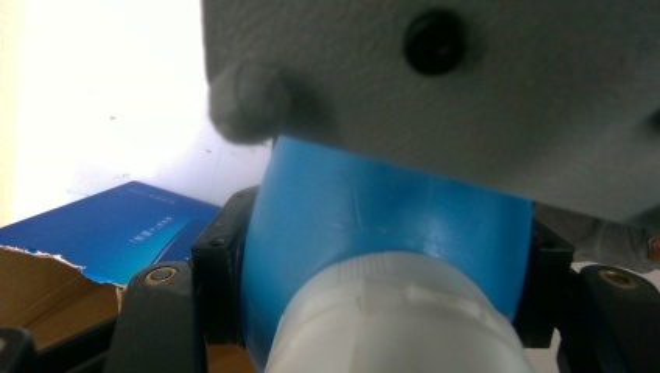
the surface at column 157, row 187 ↔ the surface at column 41, row 261 distance (inches) = 4.7
distance from camera to the surface at column 125, row 269 (inches) = 8.6
d(the surface at column 150, row 240, the surface at column 590, row 348) (inches) = 10.7
the surface at column 125, row 269 distance from the surface at column 142, row 103 (inches) = 7.4
